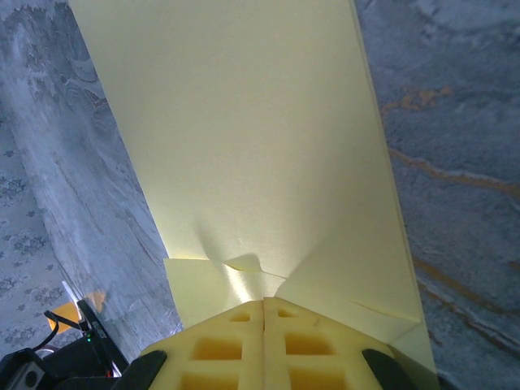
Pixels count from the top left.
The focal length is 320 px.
The fingertips will meet the yellow paper located at column 242, row 101 after a gripper-frame move of 0.01 m left, 0.06 m up and 0.01 m forward.
